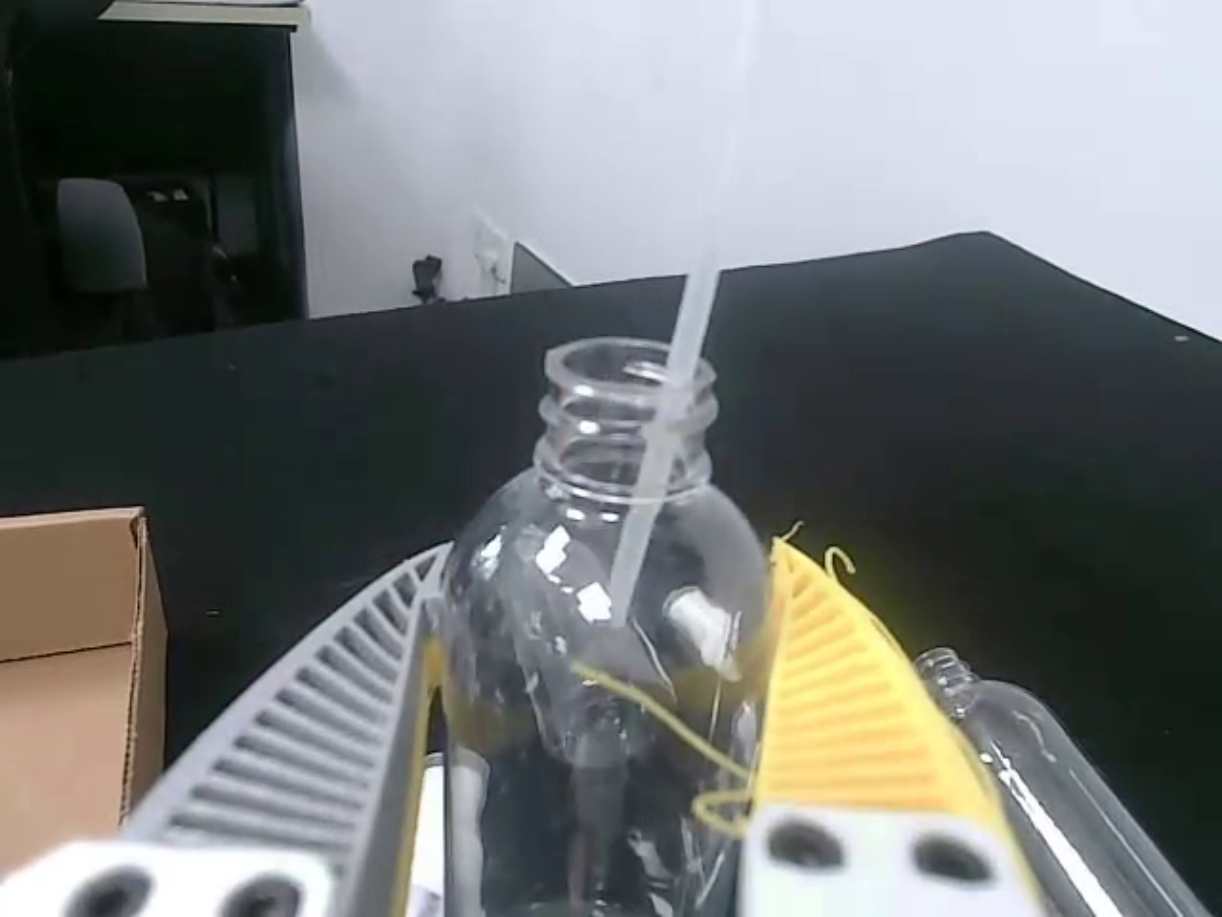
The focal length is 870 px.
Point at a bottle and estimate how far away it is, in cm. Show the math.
Pixel: (569, 826)
Edge pixels: (438, 627), (772, 627)
Size in the image = 772 - 438 = 334 px
Real size: about 4.1 cm
Depth = focal length * real size / size in the image = 870 * 4.1 / 334 = 10.7 cm
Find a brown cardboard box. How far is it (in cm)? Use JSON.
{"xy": [83, 625], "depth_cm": 28.8}
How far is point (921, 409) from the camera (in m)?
0.520
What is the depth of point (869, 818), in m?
0.076
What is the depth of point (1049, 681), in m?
0.330
